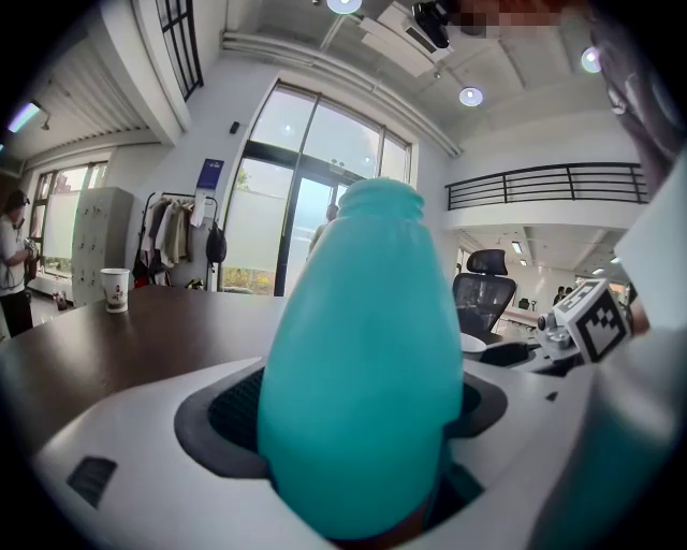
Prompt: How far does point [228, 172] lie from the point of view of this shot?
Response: Roughly 173 centimeters.

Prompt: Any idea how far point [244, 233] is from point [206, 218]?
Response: Just about 61 centimeters.

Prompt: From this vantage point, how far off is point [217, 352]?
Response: Its depth is about 20 centimeters.

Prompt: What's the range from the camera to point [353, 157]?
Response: It's roughly 279 centimeters from the lens.

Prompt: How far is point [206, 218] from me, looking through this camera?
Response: Maybe 168 centimeters.

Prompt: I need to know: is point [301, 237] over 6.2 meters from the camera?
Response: No

